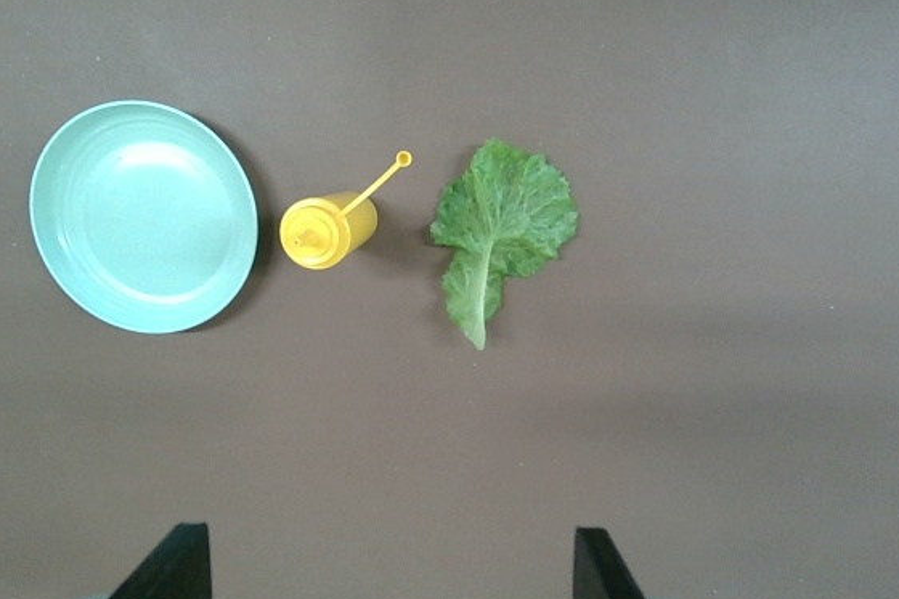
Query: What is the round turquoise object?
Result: A plate
Query: Estimate the gripper-frame move that brings the fingertips to the green lettuce leaf at pixel (500, 225). Round it. Answer in a sentence.
Result: Expressed in the hand's own frame, the displacement to the green lettuce leaf at pixel (500, 225) is 7 cm right, 9 cm up and 37 cm forward.
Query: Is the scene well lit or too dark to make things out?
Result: Well lit
Query: fingertip offset to the yellow squeeze bottle at pixel (326, 230) in gripper frame? Round it. Answer in a sentence.
Result: The gripper-frame move from the fingertips to the yellow squeeze bottle at pixel (326, 230) is 6 cm left, 9 cm up and 25 cm forward.
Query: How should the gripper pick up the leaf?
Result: Grip it lightly by the pale stem so that it doesn't tear or get crushed.
